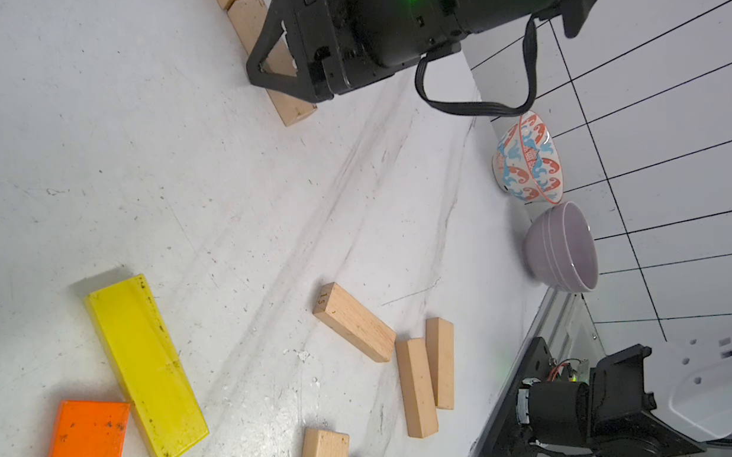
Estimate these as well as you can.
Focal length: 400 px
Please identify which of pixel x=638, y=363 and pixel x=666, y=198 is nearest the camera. pixel x=638, y=363
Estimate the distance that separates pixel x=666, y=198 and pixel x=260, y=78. 58.3 cm
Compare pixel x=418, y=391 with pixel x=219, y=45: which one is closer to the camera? pixel x=219, y=45
